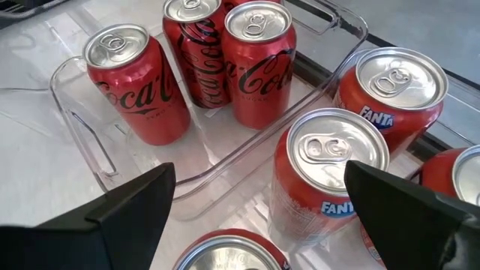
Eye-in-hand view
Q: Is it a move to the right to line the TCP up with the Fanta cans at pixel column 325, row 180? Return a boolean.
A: true
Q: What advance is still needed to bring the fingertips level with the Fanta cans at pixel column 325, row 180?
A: 1.8 cm
